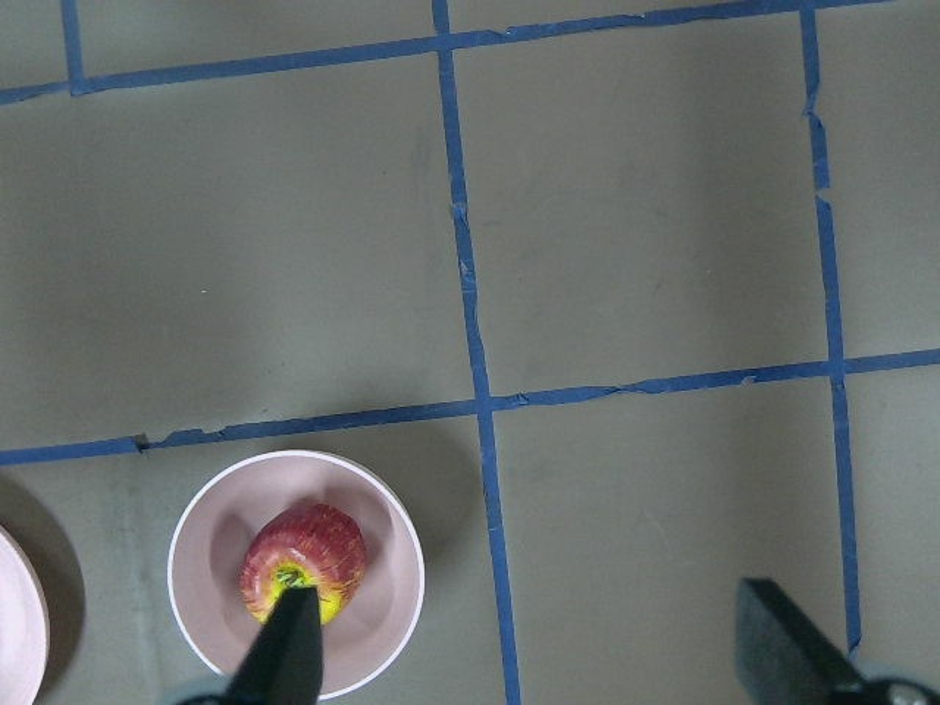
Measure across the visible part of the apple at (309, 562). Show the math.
True size ~ 7.4 cm
Opposite edges: (244, 561), (366, 564)
Apparent size = sqrt((366 - 244)**2 + (564 - 561)**2) = 122 px
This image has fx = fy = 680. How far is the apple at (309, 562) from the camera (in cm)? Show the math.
Distance from the camera = focal length * true size / apparent size = 680 * 7.4 / 122 = 41.2 cm
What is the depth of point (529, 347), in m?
0.451
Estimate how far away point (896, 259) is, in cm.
44.5
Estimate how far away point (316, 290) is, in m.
0.450
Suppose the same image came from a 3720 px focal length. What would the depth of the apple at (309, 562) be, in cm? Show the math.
Distance from the camera = focal length * true size / apparent size = 3720 * 7.4 / 122 = 225.6 cm
